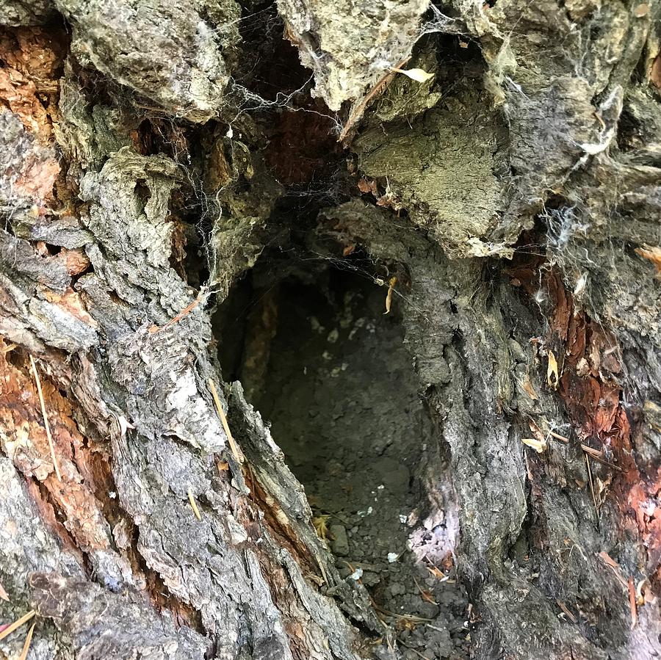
- the dark hole in tree near (350, 432) to the pine needle near (45, 418) dist: 15.5 cm
- the dark hole in tree near (350, 432) width across: 7.4 cm
- nearest pick (the dark hole in tree near (350, 432), the pine needle near (45, 418)): the pine needle
- bigger object the pine needle near (45, 418) | the dark hole in tree near (350, 432): the dark hole in tree
